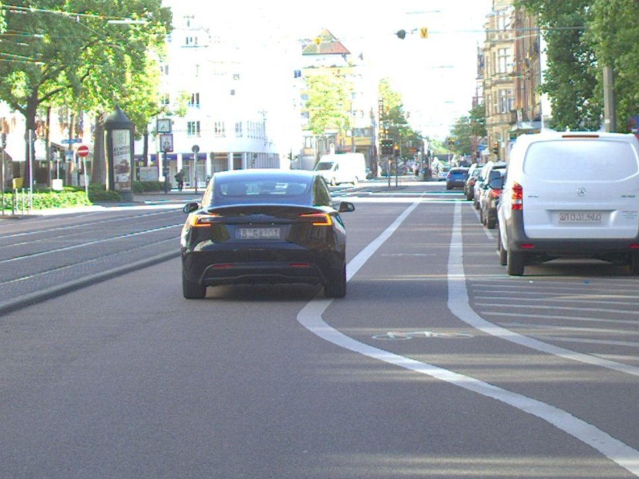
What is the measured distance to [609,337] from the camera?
66.7 feet

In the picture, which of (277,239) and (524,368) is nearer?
(524,368)

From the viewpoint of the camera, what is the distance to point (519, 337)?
2035 centimetres

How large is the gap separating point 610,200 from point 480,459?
17.3 metres

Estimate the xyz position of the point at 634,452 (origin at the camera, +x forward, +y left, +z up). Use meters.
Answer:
(12.67, -1.76, -1.18)

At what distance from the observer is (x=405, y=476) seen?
38.2ft

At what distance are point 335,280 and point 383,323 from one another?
7.84 feet

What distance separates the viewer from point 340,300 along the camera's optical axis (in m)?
26.5

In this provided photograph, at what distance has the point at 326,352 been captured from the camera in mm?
18933

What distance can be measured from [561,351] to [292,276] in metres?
5.84

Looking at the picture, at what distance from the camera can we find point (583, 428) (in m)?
13.7

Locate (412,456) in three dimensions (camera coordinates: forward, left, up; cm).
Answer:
(1232, -51, -117)

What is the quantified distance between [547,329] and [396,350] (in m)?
2.30

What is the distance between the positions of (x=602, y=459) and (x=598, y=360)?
605 centimetres

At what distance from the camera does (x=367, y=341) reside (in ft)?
65.6

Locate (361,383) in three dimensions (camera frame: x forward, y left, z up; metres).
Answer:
(16.37, -0.30, -1.03)

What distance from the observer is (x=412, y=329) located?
2131 cm

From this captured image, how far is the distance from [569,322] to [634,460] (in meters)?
9.97

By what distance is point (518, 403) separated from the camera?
15125 mm
